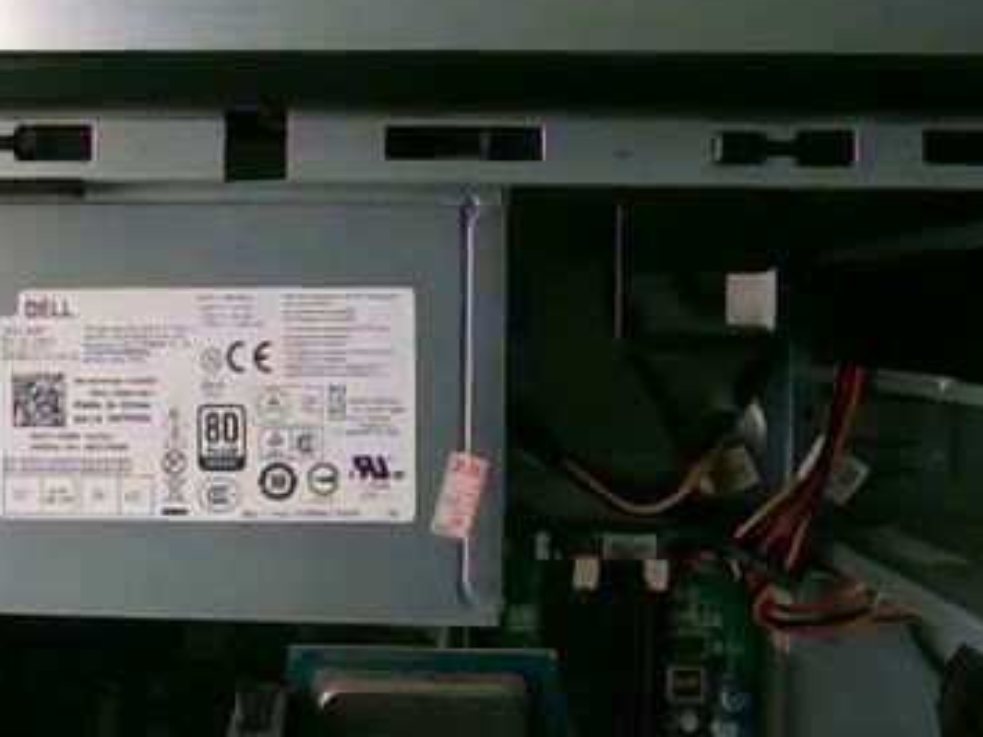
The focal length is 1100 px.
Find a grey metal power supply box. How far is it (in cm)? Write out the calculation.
Location: (164, 403)
Edge pixels: (157, 617), (164, 193)
Apparent span = √((164 − 157)² + (617 − 193)²) = 424 px
Real span ≈ 7.8 cm
Distance from the camera = focal length × real span ÷ apparent span = 1100 × 7.8 ÷ 424 = 20.2 cm
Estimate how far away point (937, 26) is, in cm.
35.0
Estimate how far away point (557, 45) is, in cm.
35.6
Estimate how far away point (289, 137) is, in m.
0.19
